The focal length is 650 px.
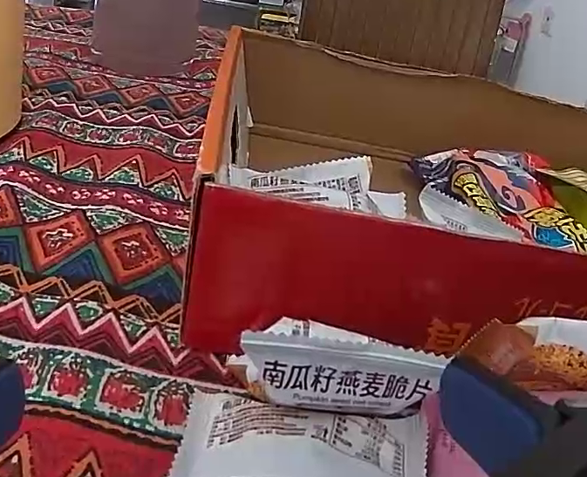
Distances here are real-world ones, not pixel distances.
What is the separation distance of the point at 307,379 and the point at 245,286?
0.049 meters

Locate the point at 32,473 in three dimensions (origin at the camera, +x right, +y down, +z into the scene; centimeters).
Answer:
(-7.4, 7.0, 17.1)

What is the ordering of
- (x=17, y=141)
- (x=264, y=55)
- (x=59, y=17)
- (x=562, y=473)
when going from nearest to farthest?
(x=562, y=473) → (x=17, y=141) → (x=264, y=55) → (x=59, y=17)

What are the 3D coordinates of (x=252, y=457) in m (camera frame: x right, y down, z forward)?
(-0.011, 0.063, 0.179)

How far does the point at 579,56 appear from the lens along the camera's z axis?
1650mm

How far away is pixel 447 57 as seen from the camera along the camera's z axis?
3.962 ft

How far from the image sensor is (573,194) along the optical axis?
0.360 metres

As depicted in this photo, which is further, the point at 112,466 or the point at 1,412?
the point at 112,466

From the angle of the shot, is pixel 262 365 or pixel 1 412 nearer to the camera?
pixel 1 412

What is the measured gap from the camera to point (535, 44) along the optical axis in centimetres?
193.4

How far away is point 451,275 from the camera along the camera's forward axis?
0.215m

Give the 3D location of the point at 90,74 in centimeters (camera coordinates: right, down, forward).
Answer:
(-15.5, -12.6, 47.3)

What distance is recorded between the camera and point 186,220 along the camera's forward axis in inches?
12.49

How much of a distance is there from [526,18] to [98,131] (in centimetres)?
196.0

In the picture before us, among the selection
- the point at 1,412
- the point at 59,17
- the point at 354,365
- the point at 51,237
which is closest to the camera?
the point at 1,412

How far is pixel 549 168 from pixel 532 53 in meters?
1.745

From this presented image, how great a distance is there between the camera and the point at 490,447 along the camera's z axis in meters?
0.116

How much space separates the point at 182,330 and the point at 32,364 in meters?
0.055

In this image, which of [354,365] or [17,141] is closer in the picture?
[354,365]

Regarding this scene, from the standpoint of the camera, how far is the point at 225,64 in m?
0.311

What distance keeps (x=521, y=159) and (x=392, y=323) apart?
226 mm

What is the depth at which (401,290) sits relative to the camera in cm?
21.9
